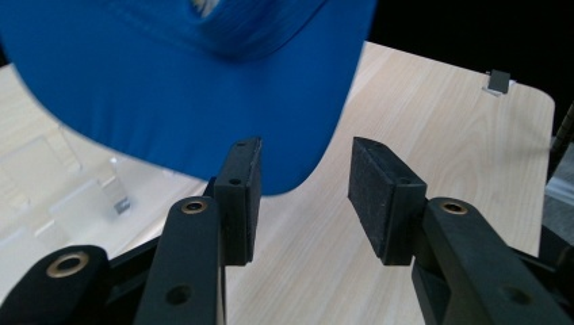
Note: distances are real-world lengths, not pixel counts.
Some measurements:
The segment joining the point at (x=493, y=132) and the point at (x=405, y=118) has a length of 9 cm.
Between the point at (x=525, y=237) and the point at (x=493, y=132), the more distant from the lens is the point at (x=493, y=132).
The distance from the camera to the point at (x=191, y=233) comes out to 6 cm.
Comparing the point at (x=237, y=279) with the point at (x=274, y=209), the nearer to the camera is the point at (x=237, y=279).
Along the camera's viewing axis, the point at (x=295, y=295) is 19 cm out.
